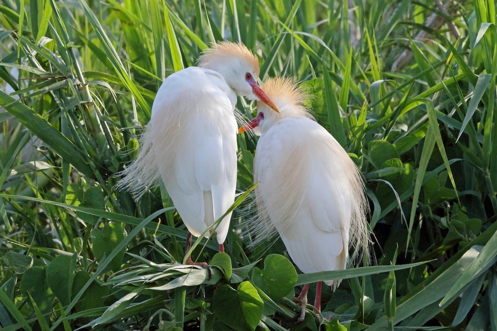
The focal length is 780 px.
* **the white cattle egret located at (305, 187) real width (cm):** 17.0
